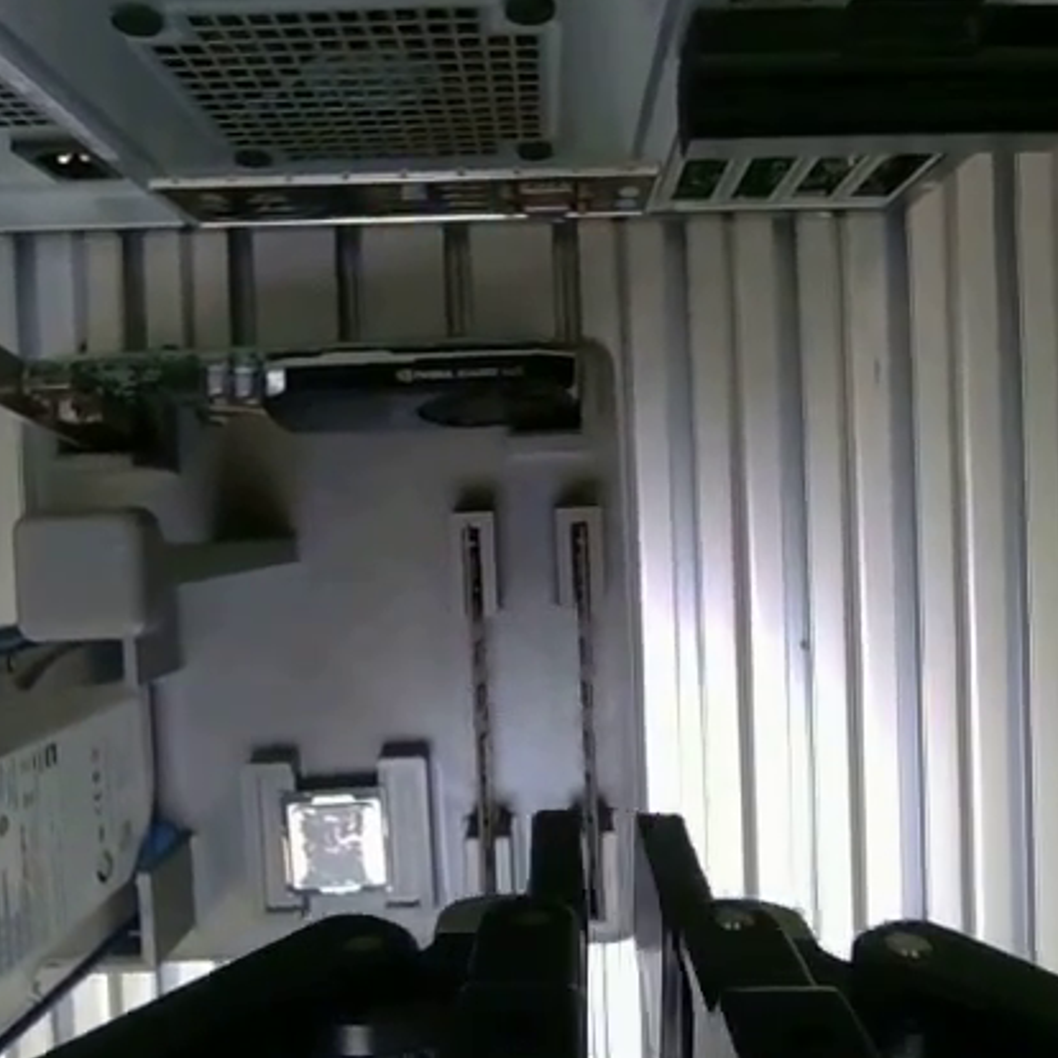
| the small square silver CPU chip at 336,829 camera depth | 350 mm. |
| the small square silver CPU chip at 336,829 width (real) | 34 mm. |
